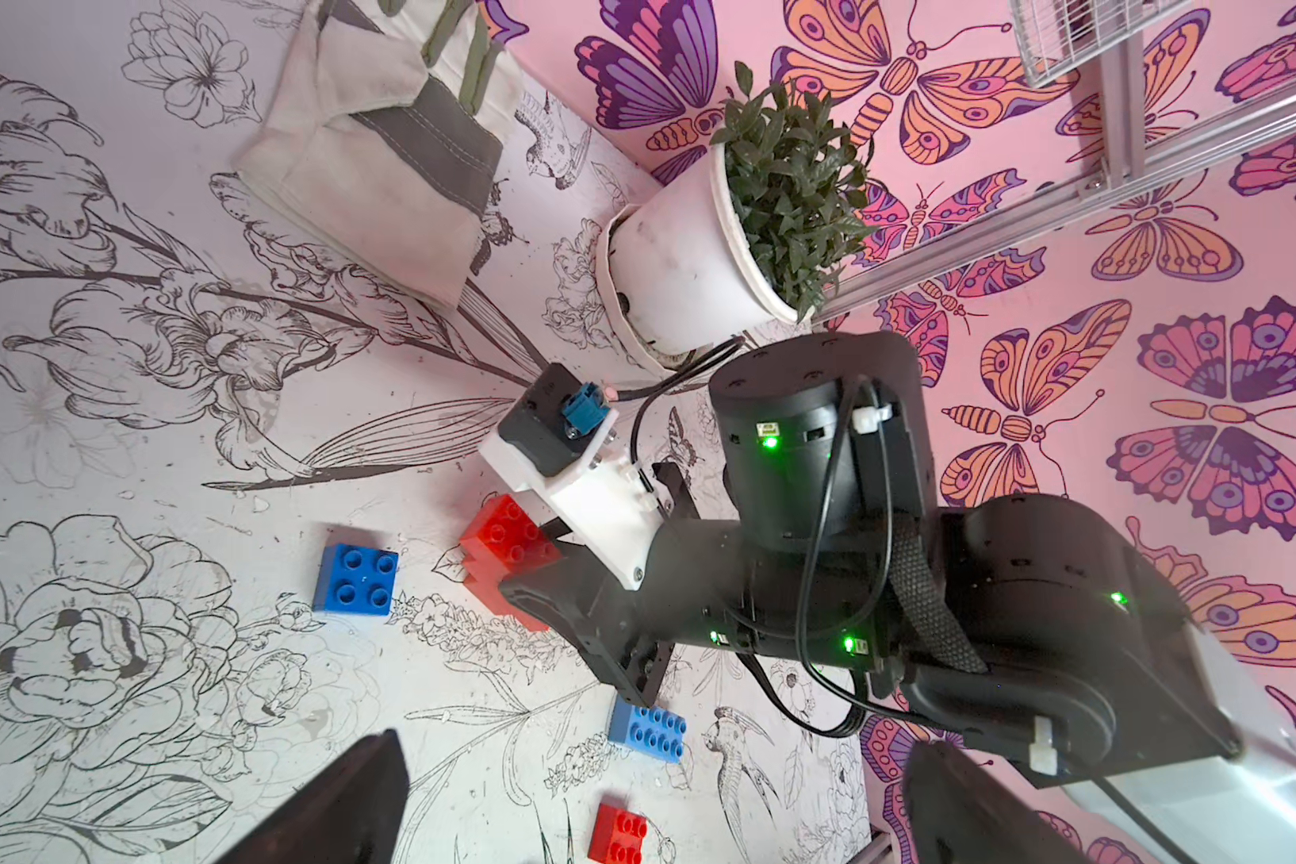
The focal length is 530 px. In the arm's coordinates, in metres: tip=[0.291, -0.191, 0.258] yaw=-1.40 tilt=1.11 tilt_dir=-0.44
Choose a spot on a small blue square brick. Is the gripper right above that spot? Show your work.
Small blue square brick: at (358, 573)
Going straight down, the gripper lands at: (258, 715)
Gap right in the picture ≈ 0.025 m
Gap up in the picture ≈ 0.063 m
Picture right, in the arm's axes = (cos(yaw), sin(yaw)) = (cos(-1.40), sin(-1.40)) = (0.170, -0.985)
Picture up, in the arm's axes = (-sin(yaw), cos(yaw)) = (0.985, 0.170)
Move = gap right * picture right + gap up * picture up = 0.025 * (0.170, -0.985) + 0.063 * (0.985, 0.170) = (0.066, -0.014) m
New position = tip + move = (0.291, -0.191) + (0.066, -0.014) = (0.357, -0.205) m
Distance to move = sqrt(0.066^2 + (-0.014)^2) = 0.067 m
Lined up (within 0.02 m)? 0.067 >= 0.02, so no
